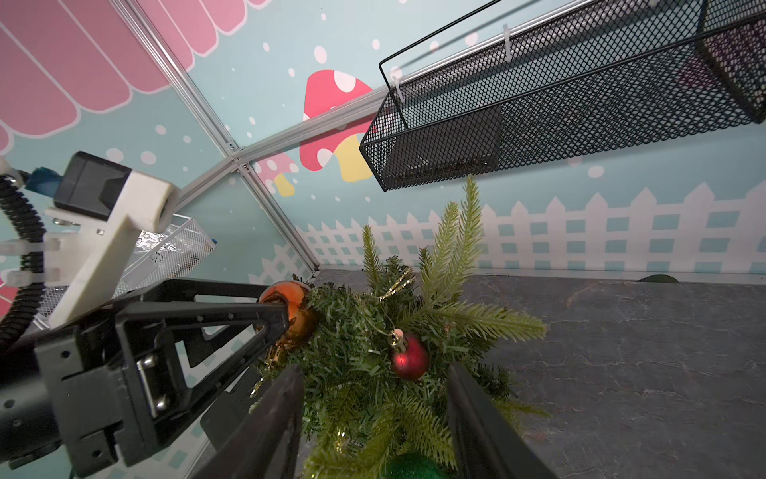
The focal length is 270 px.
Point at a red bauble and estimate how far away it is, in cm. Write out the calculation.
Pixel: (408, 361)
Endpoints: (400, 376), (422, 343)
Size in the image = sqrt((422 - 400)**2 + (376 - 343)**2) = 40 px
Physical size ~ 2.5 cm
Distance = focal length * physical size / size in the image = 270 * 2.5 / 40 = 16.9 cm
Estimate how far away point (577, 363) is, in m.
0.432
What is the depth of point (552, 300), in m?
0.523
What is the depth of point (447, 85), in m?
0.423
